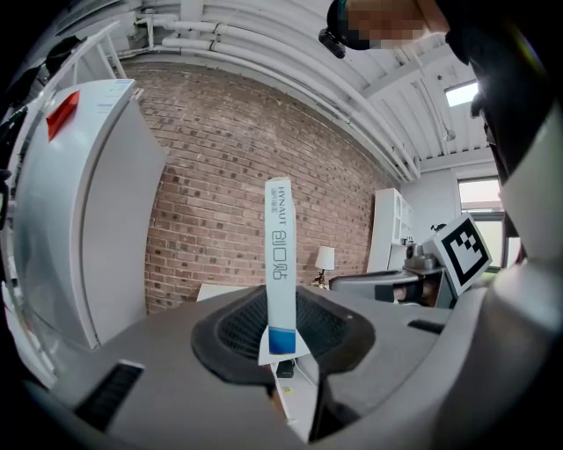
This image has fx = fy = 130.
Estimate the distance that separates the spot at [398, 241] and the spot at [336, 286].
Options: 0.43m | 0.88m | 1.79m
1.79m

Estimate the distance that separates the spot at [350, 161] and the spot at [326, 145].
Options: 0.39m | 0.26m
0.39m

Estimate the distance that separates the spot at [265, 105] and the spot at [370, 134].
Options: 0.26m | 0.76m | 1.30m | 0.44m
1.30m

